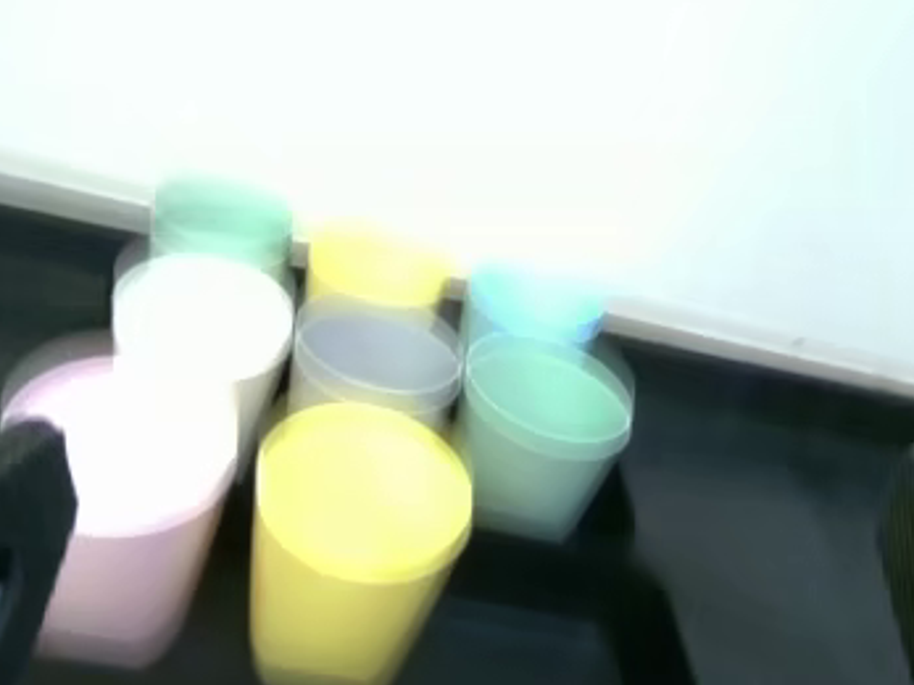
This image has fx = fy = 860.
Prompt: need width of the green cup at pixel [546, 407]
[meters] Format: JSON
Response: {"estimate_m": 0.067}

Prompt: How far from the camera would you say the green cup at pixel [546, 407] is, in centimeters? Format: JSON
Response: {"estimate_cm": 40.5}

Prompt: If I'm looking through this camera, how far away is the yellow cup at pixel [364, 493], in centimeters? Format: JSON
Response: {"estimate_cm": 31.8}

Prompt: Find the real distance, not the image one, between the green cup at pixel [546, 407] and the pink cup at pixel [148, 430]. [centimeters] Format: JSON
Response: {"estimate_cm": 18.3}

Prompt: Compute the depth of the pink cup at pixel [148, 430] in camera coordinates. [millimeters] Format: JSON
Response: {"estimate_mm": 313}

